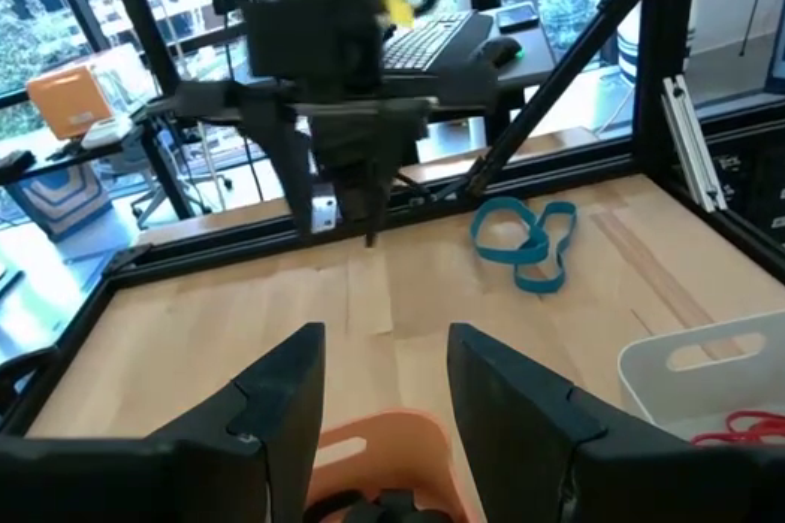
Question: How big is the gap between the gripper tips and the orange basket at (404,457)?
Answer: Estimated at 22.1 centimetres.

